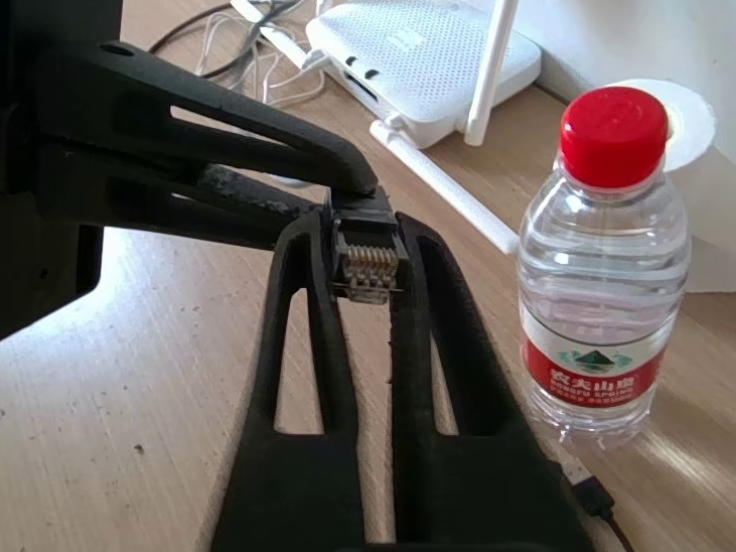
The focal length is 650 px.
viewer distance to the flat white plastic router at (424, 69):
49.0 cm
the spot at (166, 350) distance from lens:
44.2 cm
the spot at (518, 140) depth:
48.8 cm
